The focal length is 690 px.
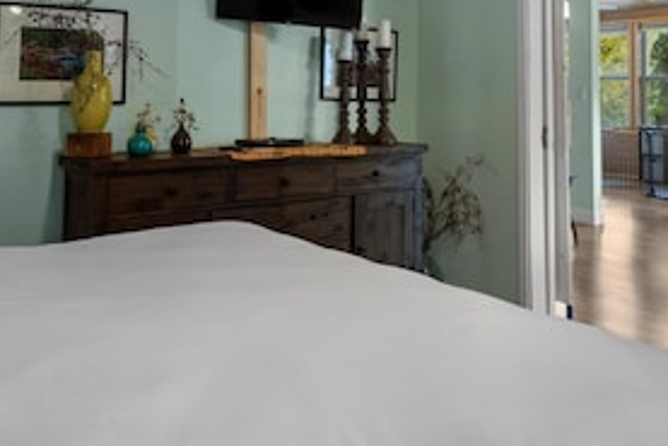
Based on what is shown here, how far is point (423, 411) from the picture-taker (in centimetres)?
87

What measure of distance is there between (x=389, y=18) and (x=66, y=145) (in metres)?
1.87

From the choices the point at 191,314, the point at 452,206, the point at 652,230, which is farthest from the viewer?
the point at 652,230

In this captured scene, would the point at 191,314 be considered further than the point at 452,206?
No

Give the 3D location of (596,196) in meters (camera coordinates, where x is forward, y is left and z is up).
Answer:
(6.53, -2.59, 0.26)

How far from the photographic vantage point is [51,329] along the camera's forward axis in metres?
1.21

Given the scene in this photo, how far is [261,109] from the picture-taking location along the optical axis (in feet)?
11.5

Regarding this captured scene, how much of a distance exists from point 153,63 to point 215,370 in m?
2.51

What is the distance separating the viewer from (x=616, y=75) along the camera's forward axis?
952 cm

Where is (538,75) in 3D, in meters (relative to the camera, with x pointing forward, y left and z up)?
(3.40, -1.07, 0.76)

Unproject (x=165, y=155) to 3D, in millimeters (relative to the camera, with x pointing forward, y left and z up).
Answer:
(3076, 706, 310)

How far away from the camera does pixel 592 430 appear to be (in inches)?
32.9

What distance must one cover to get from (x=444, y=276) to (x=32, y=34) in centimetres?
246

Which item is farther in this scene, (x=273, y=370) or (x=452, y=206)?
(x=452, y=206)

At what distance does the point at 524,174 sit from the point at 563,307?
0.76 m

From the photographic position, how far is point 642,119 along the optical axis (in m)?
9.24

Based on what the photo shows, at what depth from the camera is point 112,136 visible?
310 centimetres

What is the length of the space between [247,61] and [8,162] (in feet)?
3.75

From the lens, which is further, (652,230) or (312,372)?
(652,230)

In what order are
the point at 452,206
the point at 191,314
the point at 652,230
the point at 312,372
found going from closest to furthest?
the point at 312,372
the point at 191,314
the point at 452,206
the point at 652,230

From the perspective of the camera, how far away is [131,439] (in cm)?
85

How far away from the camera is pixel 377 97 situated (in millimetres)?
3866

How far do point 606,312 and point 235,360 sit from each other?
3.29 metres
